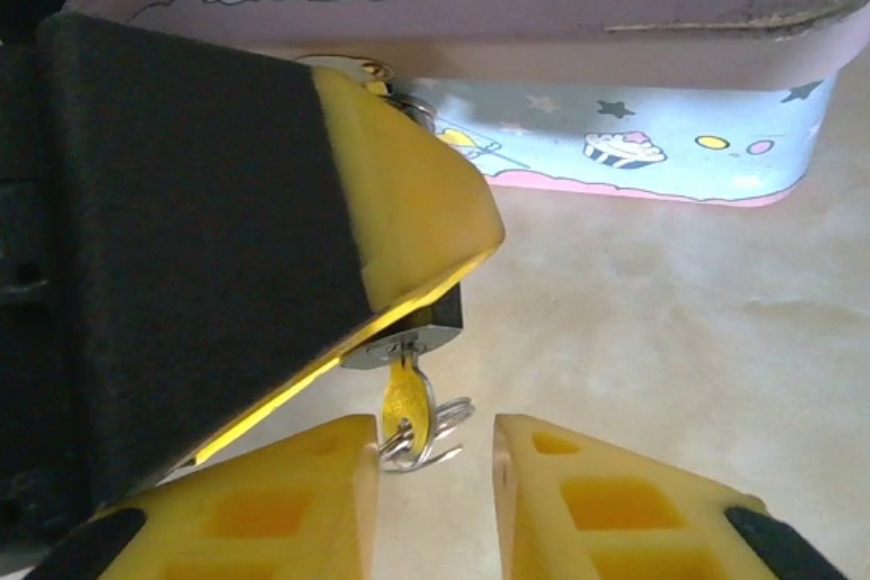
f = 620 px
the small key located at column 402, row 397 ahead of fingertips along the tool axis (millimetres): 13
